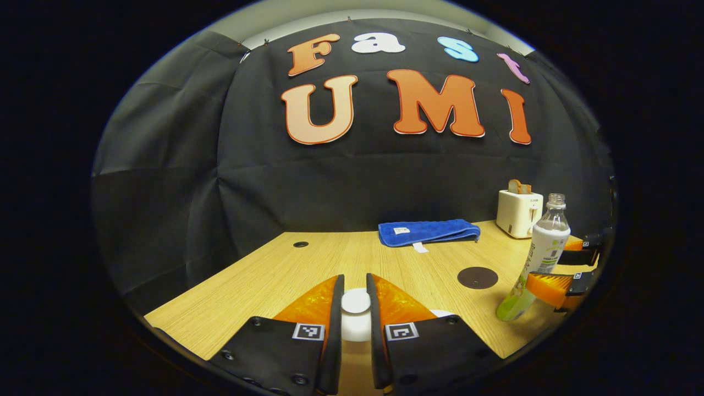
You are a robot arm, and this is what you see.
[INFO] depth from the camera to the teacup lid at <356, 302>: 4 inches.
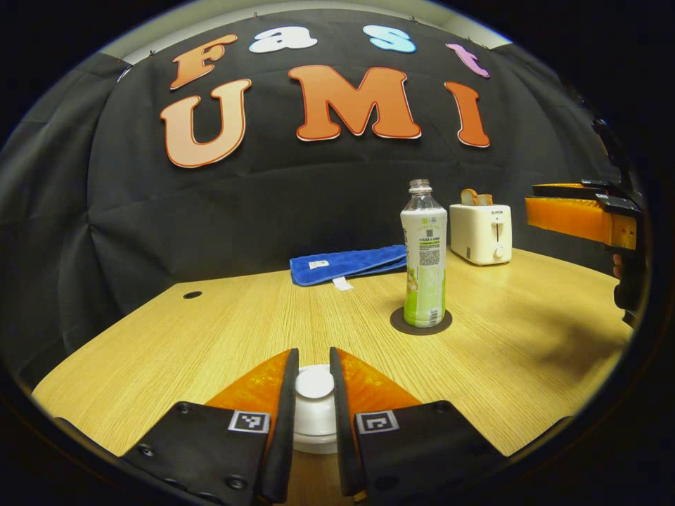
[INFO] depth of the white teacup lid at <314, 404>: 4 inches.
